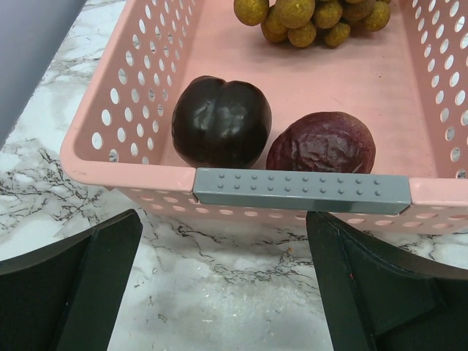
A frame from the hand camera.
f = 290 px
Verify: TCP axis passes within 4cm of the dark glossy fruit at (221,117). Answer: yes
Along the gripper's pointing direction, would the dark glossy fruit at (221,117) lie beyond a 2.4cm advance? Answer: yes
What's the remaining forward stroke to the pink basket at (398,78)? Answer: about 12.7cm
